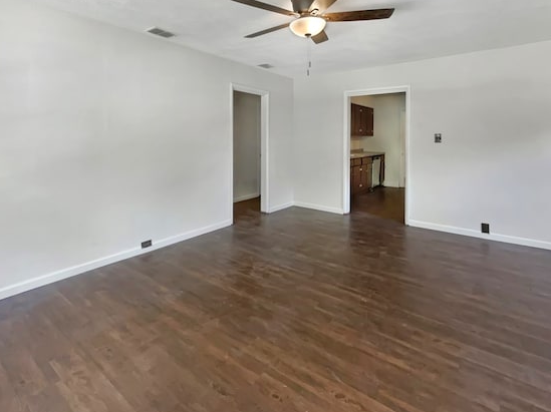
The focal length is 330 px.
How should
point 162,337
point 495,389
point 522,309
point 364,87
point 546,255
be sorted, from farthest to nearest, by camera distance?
point 364,87
point 546,255
point 522,309
point 162,337
point 495,389

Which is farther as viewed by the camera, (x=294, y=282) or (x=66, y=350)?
(x=294, y=282)

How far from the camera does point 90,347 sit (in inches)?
85.6

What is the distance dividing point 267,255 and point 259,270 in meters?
0.46

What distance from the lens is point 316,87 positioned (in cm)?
596

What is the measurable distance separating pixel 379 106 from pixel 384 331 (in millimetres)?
7385

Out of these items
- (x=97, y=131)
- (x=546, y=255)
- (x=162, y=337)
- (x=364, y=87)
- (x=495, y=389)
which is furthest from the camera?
(x=364, y=87)

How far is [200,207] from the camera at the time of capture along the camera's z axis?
4623 millimetres

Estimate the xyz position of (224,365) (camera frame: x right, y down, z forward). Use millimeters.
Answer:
(-313, 967, 2020)

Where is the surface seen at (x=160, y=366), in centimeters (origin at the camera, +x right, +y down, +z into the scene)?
(-70, 97, 200)

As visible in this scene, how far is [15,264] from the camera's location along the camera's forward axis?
113 inches

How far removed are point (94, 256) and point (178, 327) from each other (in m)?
1.61

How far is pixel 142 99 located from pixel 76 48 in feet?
2.56

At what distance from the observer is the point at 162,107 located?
3.93 meters

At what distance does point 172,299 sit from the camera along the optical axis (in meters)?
2.84

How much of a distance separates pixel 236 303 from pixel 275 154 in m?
3.69

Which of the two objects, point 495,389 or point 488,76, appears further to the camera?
point 488,76

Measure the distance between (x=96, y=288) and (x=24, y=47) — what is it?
2184 millimetres

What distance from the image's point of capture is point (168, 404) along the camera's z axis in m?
1.71

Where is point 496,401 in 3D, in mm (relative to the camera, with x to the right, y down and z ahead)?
(1133, 1006, 1770)

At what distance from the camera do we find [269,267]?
3556 mm

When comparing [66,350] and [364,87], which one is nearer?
[66,350]

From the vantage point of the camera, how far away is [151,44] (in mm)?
3694
